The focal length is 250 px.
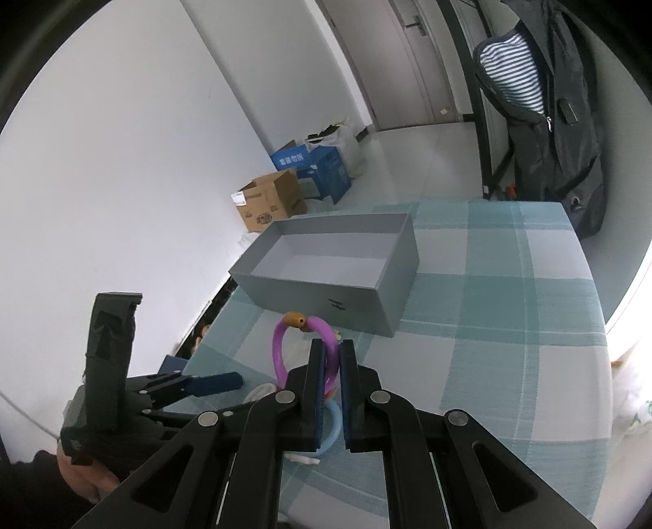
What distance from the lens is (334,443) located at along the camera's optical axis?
0.16 m

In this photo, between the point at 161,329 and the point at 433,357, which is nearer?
the point at 433,357

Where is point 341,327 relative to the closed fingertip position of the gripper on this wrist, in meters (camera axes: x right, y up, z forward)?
(0.007, -0.007, 0.106)

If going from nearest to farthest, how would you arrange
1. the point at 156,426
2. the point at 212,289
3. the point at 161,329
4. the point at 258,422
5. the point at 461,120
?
the point at 258,422 < the point at 156,426 < the point at 161,329 < the point at 212,289 < the point at 461,120

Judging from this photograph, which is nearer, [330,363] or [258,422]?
[258,422]

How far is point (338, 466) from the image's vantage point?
0.474ft

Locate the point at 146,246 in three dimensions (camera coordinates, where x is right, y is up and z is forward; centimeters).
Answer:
(-73.2, 13.9, 77.9)

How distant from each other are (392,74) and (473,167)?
135.6 centimetres

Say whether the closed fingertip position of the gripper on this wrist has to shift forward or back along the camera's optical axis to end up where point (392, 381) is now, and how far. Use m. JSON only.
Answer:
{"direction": "forward", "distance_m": 0.050}

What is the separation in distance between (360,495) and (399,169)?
155.1 cm

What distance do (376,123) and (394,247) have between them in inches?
98.33

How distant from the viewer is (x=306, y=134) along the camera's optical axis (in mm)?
1480

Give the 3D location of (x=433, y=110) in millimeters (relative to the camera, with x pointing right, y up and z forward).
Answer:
(920, 1564, 1764)

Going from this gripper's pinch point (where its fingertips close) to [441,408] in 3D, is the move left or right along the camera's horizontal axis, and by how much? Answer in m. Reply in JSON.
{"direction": "right", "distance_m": 0.075}

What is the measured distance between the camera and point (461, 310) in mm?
197

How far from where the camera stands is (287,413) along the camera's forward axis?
7.3 cm

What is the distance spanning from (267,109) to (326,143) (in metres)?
0.42

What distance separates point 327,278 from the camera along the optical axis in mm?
287

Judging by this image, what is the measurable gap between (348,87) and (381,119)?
1.527 feet

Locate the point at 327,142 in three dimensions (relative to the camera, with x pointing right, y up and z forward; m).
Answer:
(-0.033, 0.801, 1.284)

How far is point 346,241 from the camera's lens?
0.934ft

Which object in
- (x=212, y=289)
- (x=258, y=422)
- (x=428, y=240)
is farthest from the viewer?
(x=212, y=289)

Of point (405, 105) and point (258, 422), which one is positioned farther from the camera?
point (405, 105)

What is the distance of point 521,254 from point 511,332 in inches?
3.76

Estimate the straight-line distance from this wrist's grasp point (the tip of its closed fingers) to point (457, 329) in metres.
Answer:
0.12

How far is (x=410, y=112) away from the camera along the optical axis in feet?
6.17

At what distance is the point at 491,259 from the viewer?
8.56 inches
